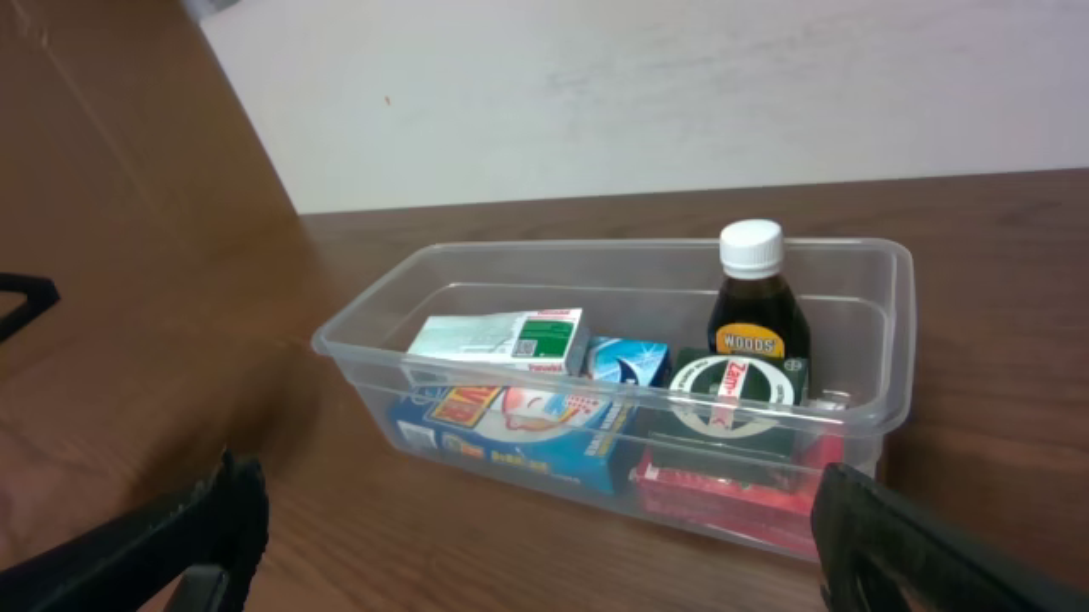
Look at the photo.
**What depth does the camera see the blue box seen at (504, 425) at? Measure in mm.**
I'd say 298 mm.

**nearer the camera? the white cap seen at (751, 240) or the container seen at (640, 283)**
The white cap, by the look of it.

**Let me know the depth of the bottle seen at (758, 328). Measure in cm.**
Approximately 28.5 cm.

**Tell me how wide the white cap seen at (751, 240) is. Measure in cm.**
I'd estimate 2.9 cm.

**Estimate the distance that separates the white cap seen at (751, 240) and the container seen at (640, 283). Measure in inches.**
Close to 3.5 in.

